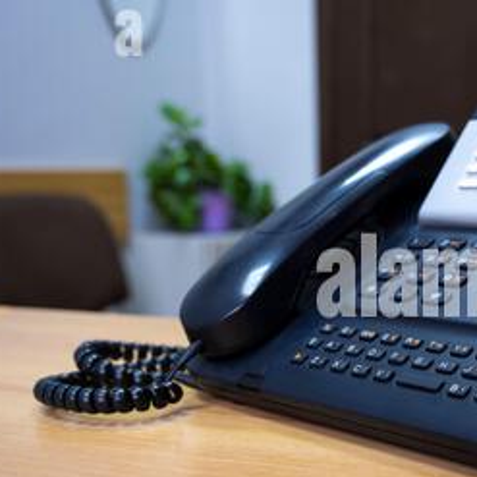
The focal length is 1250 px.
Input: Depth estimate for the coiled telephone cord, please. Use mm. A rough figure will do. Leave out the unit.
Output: 569
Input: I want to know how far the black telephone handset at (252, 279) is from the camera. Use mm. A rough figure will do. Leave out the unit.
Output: 550
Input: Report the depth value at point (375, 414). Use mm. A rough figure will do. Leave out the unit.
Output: 480
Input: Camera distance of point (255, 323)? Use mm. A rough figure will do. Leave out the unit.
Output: 544
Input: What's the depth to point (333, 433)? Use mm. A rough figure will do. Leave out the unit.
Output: 502
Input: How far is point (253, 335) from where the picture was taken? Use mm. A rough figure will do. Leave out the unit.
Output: 546
